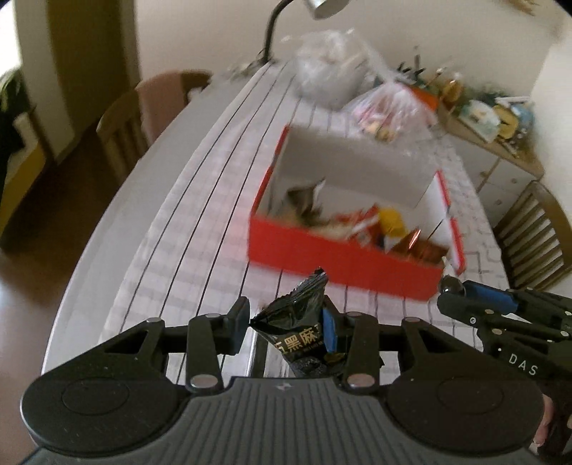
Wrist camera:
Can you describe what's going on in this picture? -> A black gripper is holding a dark, patterned packet above a table with a light patterned cover. Behind it sits an open red box with several small items inside, and there are clear plastic bags further back. Wooden chairs stand around the table.
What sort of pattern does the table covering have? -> Rows of small, repeated pale marks
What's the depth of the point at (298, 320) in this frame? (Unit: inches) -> The point at (298, 320) sits about 5.1 inches away.
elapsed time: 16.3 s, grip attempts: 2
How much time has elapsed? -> The elapsed time is 16.3 seconds.
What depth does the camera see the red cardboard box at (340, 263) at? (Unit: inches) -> Close to 12.6 inches.
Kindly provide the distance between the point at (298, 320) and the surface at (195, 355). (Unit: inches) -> I get 2.7 inches.
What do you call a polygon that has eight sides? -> An octagon
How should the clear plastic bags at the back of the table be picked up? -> Pinch them gently near the top and lift slowly so that they don't tear or spill.
